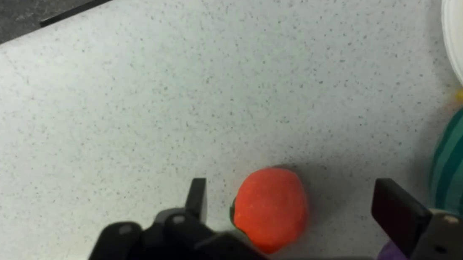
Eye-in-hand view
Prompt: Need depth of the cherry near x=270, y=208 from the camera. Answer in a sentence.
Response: The distance between the camera and the cherry near x=270, y=208 comes out to 200 mm.

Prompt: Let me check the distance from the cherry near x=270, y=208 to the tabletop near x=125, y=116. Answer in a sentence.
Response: The 3D distance between the cherry near x=270, y=208 and the tabletop near x=125, y=116 comes to 131 mm.

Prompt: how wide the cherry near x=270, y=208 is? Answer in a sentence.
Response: The true width of the cherry near x=270, y=208 is 53 mm.

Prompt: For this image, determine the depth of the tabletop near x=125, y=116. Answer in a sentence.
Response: The distance between the camera and the tabletop near x=125, y=116 comes out to 239 mm.

